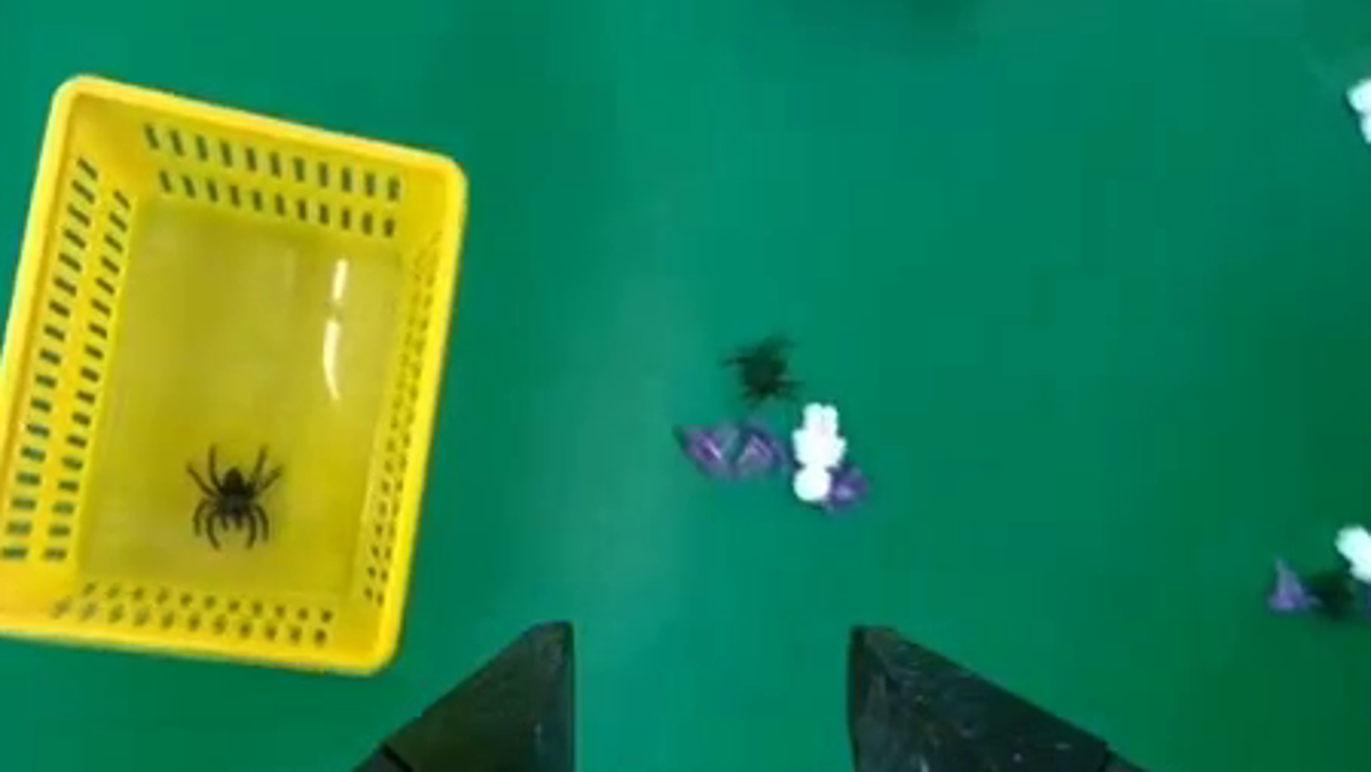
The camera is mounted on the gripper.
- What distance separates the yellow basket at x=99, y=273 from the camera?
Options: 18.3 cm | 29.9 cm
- 29.9 cm
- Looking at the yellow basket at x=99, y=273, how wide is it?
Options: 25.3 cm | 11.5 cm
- 11.5 cm
